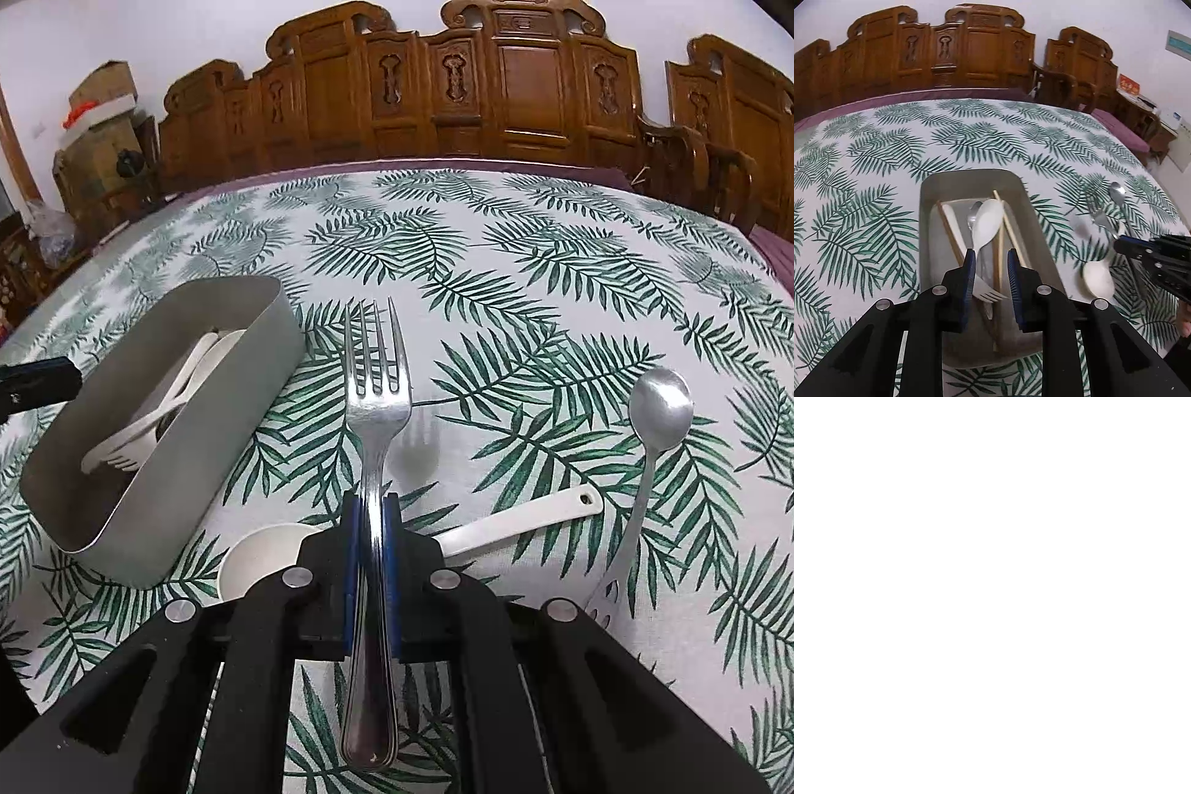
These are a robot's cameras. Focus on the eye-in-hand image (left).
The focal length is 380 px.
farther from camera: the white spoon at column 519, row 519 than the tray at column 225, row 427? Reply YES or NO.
NO
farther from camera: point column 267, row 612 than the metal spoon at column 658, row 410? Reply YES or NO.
NO
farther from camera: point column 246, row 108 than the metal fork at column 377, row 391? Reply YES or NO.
YES
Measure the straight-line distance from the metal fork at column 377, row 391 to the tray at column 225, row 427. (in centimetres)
9.4
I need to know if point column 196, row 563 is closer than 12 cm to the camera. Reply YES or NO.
NO
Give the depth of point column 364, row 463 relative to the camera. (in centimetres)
13.4
